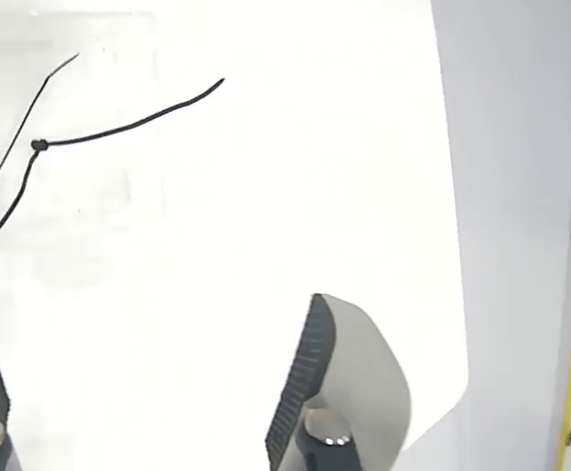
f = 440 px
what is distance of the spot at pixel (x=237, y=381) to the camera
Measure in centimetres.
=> 33.6 centimetres
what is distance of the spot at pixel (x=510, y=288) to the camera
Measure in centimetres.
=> 201.2 centimetres
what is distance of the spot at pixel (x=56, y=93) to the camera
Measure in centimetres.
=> 21.1 centimetres
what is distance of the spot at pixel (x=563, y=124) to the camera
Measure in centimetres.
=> 190.5 centimetres
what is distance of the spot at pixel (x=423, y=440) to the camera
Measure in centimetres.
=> 197.3 centimetres
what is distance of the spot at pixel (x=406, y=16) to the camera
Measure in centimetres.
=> 35.1 centimetres
